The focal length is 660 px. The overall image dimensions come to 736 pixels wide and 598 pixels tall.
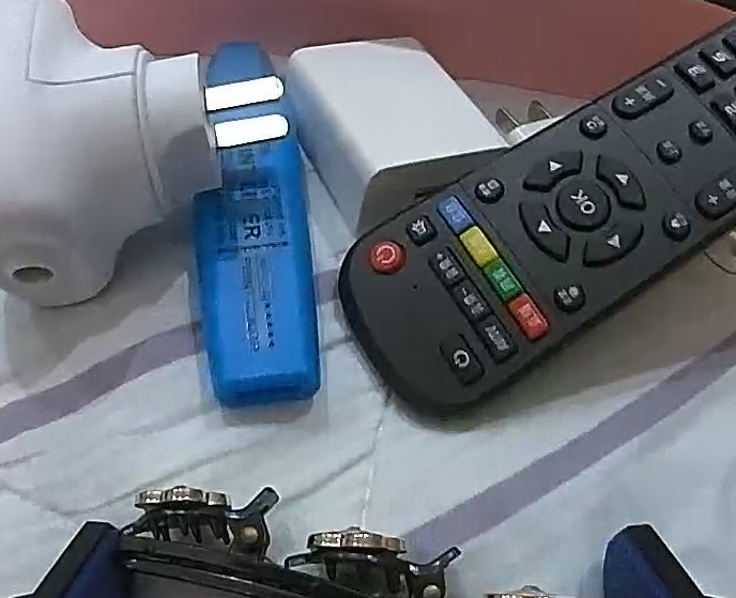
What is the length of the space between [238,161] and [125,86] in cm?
3.9

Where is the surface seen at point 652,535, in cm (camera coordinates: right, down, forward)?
(5.0, 4.1, 10.3)

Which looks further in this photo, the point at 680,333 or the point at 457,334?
the point at 680,333

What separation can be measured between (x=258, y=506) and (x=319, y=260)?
0.059 meters

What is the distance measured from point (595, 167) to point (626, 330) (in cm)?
4.0

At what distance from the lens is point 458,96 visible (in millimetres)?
159

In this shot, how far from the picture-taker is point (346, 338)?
0.450 feet

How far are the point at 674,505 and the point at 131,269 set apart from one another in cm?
12.8

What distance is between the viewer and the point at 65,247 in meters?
0.112

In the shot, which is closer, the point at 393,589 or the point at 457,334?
the point at 393,589

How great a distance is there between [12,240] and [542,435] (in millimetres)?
109

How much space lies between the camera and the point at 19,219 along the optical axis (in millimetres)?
104

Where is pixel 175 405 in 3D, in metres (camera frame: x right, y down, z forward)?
(-0.037, 0.020, 0.122)

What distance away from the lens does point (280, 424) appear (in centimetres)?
12.4

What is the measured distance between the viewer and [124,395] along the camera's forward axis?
0.399ft

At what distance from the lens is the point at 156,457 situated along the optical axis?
11.6cm

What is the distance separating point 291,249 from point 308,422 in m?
0.036

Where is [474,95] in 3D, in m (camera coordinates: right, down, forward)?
(0.032, -0.062, 0.193)

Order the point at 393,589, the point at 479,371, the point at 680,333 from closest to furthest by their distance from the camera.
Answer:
the point at 393,589, the point at 479,371, the point at 680,333

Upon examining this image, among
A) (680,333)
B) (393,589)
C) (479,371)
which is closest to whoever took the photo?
(393,589)

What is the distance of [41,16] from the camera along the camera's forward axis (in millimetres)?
112

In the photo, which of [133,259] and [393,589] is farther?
[133,259]

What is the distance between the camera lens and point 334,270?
14.7 centimetres
